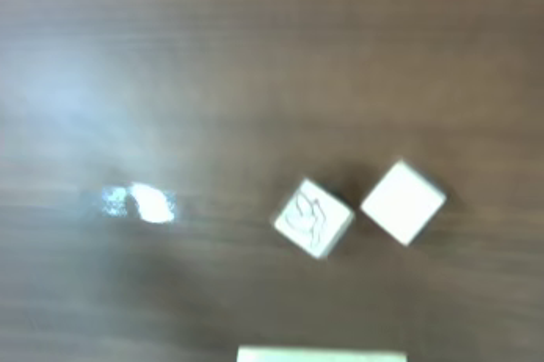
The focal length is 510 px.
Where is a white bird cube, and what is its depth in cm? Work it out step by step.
Location: (312, 223)
Edges: (288, 200), (339, 237)
Span in pixels = √((339 - 288)² + (237 - 200)²) = 63 px
True span ≈ 3.3 cm
Depth = focal length · true span / span in pixels = 510 · 3.3 / 63 = 26.7 cm
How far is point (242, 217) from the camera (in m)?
0.30
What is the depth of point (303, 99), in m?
0.30
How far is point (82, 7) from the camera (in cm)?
32.2
